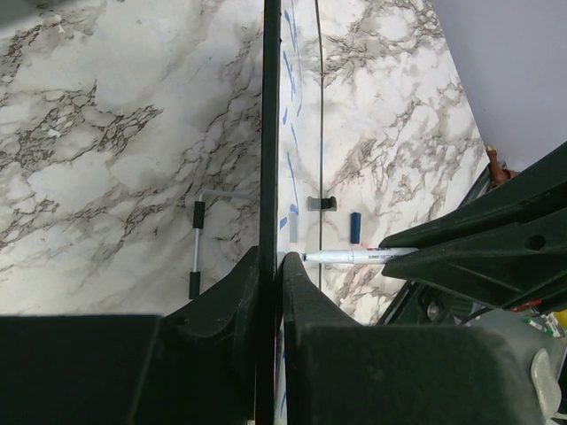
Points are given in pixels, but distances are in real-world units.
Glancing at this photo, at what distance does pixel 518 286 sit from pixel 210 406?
205 mm

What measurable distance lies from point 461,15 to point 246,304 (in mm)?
741

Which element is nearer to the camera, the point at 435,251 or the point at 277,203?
the point at 277,203

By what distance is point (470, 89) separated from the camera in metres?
0.691

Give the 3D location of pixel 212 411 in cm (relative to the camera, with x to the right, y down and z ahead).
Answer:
(-1.4, 3.6, 6.4)

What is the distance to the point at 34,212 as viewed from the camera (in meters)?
0.267

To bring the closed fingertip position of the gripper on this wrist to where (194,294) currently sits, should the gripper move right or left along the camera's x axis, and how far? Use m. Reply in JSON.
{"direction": "left", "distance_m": 0.082}

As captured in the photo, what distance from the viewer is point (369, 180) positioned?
49.8 centimetres

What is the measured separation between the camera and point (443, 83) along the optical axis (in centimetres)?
63.0

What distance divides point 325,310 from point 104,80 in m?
0.308

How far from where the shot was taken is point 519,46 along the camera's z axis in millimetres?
602

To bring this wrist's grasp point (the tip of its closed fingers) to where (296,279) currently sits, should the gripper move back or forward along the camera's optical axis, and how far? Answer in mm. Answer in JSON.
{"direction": "back", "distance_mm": 41}

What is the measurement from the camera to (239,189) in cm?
37.3

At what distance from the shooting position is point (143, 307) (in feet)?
1.021

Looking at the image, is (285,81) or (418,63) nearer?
(285,81)

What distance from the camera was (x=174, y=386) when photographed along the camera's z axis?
4.6 cm

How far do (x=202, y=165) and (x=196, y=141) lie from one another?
0.96 inches

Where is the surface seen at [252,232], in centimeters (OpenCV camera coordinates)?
(-3.6, 1.7, 37.9)

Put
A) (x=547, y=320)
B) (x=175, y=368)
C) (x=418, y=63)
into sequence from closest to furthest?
(x=175, y=368), (x=418, y=63), (x=547, y=320)

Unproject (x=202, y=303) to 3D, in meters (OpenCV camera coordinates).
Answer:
(-0.021, 0.022, 0.088)

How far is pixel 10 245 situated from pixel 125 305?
9.8 centimetres

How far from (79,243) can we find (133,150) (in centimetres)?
9.3

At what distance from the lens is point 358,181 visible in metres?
0.484

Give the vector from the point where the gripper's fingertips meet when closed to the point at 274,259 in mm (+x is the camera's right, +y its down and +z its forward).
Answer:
(3, -5, -35)

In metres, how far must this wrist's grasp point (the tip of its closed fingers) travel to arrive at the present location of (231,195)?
0.226

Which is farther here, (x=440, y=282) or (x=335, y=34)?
(x=335, y=34)

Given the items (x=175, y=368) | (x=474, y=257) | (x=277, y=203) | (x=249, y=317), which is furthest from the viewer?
(x=474, y=257)
